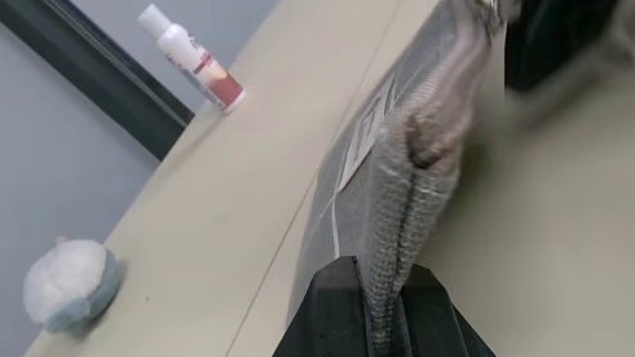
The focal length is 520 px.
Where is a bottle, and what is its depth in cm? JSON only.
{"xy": [193, 56], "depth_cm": 55.8}
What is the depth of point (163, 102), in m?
0.939
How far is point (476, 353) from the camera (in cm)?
6.8
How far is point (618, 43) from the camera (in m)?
0.187
